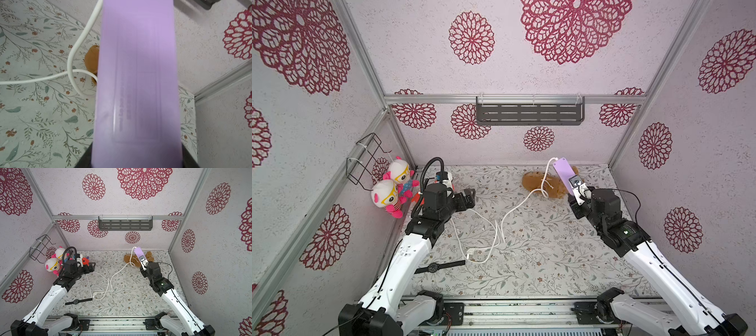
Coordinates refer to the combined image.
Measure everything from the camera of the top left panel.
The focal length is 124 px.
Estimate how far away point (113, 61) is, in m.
0.084
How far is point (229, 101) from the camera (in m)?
0.523
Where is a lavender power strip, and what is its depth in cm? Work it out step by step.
Position in the image: (139, 60)
Edges: (97, 75), (176, 75)
Size in pixels = 176 - 97 = 79 px
True size ≈ 5.2 cm
Depth = focal length * true size / size in pixels = 124 * 5.2 / 79 = 8.2 cm
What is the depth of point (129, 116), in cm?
7.6
